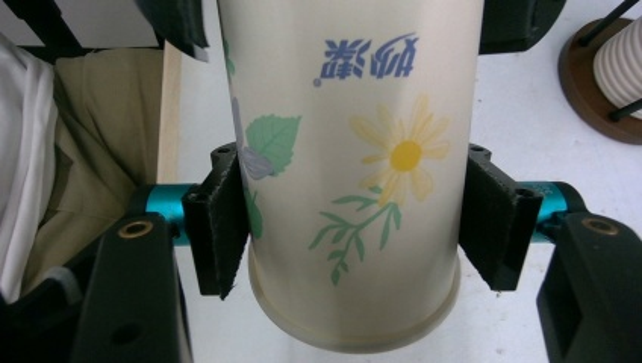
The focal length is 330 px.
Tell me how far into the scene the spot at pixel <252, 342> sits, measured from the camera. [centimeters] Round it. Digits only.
19
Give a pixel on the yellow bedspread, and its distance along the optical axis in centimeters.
Not visible
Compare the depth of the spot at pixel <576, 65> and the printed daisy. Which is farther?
spot at pixel <576, 65>
